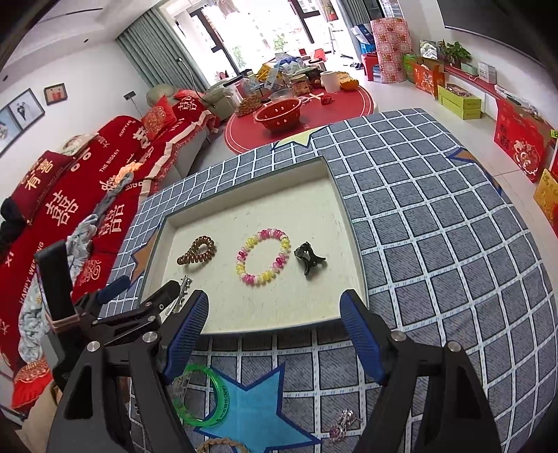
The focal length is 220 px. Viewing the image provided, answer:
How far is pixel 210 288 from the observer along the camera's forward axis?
258 mm

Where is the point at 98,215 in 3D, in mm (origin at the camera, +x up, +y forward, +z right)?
(145, 1010, -1093)

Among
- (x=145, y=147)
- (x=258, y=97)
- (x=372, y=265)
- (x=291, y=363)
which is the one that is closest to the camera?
(x=291, y=363)

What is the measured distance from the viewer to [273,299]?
216 mm

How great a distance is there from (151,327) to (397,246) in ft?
0.78

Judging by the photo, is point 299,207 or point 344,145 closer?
point 299,207

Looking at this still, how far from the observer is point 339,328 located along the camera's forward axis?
17.5 centimetres

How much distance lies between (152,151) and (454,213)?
1773 millimetres

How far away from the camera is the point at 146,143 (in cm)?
173.0

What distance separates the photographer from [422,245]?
0.597 feet

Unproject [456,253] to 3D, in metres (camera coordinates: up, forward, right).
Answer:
(-0.015, 0.158, 0.186)

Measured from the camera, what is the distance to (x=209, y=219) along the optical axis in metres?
0.34

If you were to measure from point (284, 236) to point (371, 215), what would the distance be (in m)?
0.10

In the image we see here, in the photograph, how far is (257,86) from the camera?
3.371ft

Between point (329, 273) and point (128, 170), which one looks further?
point (128, 170)

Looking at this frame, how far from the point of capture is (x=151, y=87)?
91.15 inches

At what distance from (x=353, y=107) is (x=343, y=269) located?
687 millimetres
